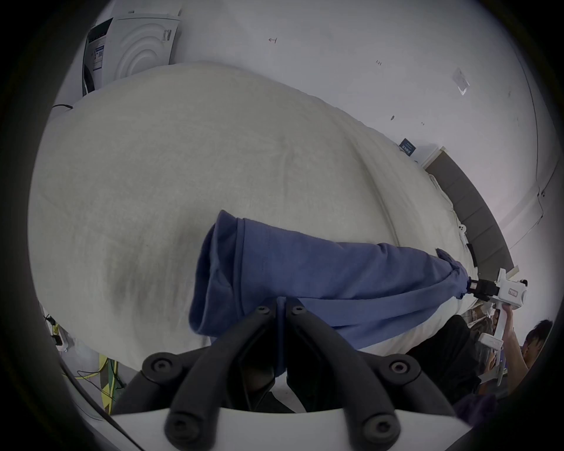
Q1. Does the spot at pixel (x=150, y=327) fall at a range of less than 0.2 metres from the camera?
A1. Yes

Q2. distance the spot at pixel (x=232, y=152) and the spot at pixel (x=389, y=186)
Answer in m.
A2. 0.386 metres

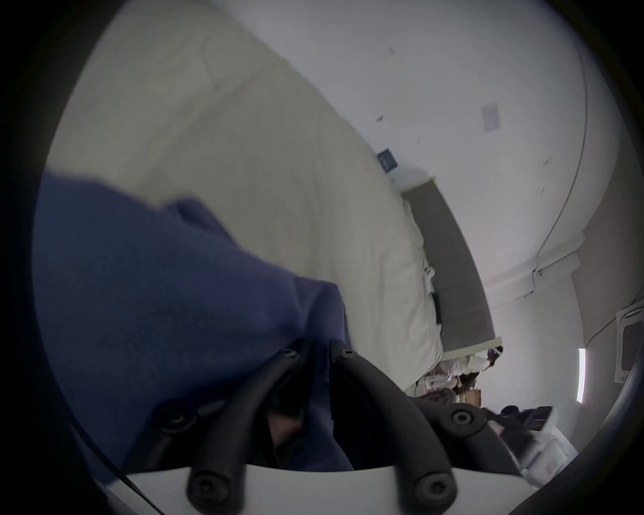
Q3. Does the spot at pixel (x=353, y=126) fall at a range of less than 0.4 metres from the camera?
A3. No

Q4. distance the spot at pixel (x=353, y=126) and the spot at pixel (x=375, y=385)
Answer in m.
A4. 1.236 metres

